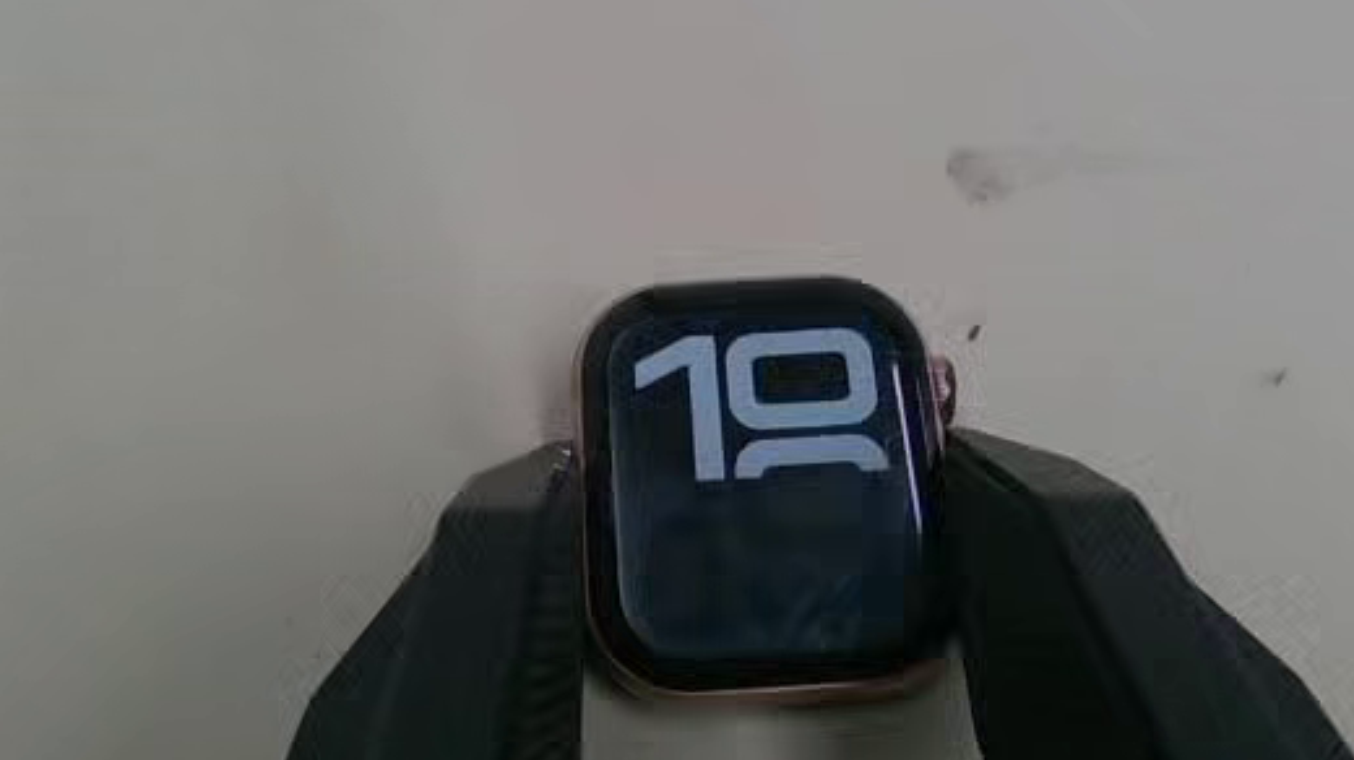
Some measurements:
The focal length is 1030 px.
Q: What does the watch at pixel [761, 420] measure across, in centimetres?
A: Something like 3.3 cm.
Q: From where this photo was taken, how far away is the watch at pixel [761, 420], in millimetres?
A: Roughly 96 mm from the viewpoint.
